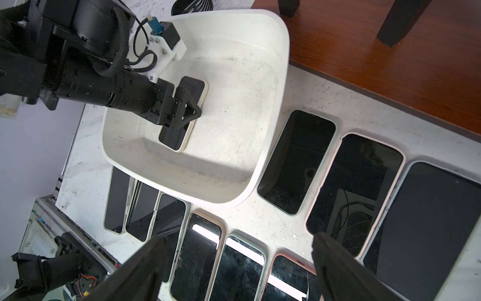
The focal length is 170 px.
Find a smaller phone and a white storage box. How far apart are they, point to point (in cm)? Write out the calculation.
Smaller phone: pixel (241, 264), depth ≈ 27.4 cm
White storage box: pixel (236, 55), depth ≈ 33.8 cm
Difference across the image ≈ 34.7 cm
Depth difference = 33.8 − 27.4 = 6.4 cm
Straight-line distance = √(difference across the image² + depth difference²) = √(34.7² + 6.4²) = 35.3 cm
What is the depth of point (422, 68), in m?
0.217
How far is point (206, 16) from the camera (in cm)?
28.8
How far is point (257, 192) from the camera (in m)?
0.281
